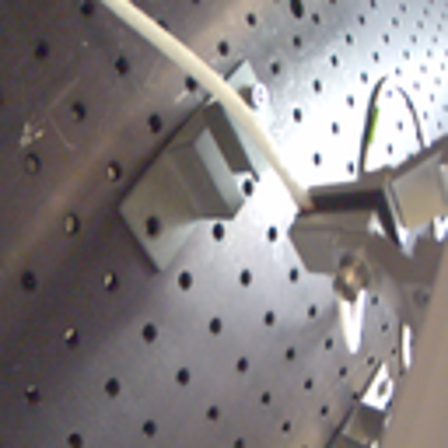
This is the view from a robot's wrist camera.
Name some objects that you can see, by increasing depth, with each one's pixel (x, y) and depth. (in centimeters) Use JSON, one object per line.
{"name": "gray metal bracket", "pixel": [197, 173], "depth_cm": 14.7}
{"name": "gray metal bracket", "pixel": [365, 425], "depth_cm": 23.4}

